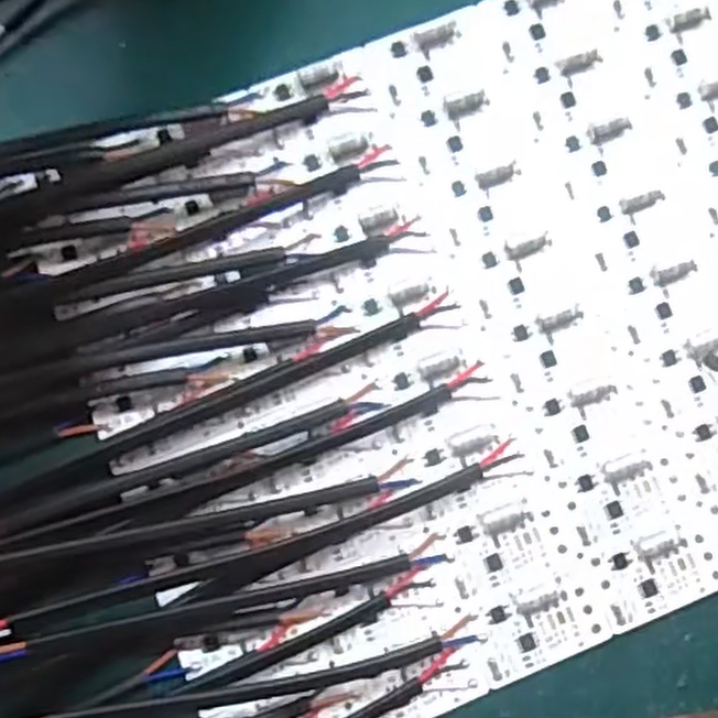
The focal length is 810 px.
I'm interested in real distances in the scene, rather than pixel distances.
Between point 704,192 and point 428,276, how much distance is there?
94 millimetres

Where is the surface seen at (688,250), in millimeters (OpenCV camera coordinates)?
(106, -35, 246)

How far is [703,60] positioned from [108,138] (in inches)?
7.56

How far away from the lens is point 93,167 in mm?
272

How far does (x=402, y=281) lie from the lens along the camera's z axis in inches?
10.17

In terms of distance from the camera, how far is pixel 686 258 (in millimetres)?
245

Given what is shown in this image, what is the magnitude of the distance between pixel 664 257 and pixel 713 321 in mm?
26

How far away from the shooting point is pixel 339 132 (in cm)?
27.0

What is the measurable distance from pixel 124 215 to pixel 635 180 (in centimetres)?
16.1

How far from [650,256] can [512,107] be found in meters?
0.066

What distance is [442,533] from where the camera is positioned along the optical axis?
0.793 feet

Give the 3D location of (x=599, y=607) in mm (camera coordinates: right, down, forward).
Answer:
(72, 75, 230)

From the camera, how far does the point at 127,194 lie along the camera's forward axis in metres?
0.272

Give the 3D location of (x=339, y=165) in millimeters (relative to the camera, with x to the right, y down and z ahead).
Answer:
(-4, -61, 267)

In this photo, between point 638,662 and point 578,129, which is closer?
point 638,662

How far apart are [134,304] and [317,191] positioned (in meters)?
0.066

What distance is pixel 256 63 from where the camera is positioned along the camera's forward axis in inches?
10.99

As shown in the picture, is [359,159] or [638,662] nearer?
[638,662]

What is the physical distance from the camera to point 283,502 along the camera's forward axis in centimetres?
25.0

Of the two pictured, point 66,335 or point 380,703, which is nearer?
point 380,703

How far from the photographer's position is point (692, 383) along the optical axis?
237 millimetres
